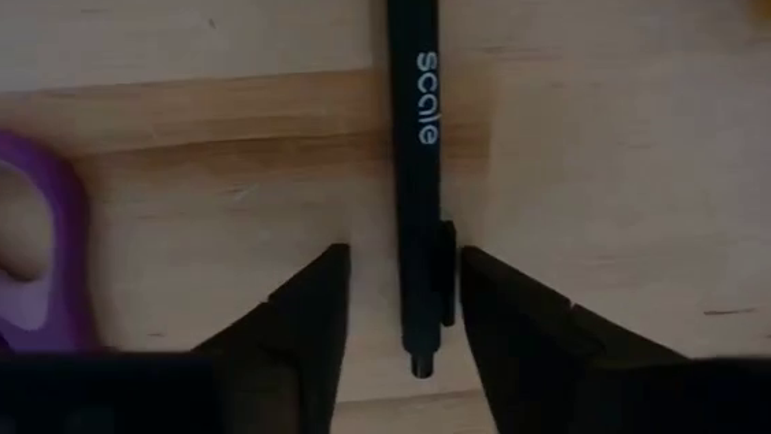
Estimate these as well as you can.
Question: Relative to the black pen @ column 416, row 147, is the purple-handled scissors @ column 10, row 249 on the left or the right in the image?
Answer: left

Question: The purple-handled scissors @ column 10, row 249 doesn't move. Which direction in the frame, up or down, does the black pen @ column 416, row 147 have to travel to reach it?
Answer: down

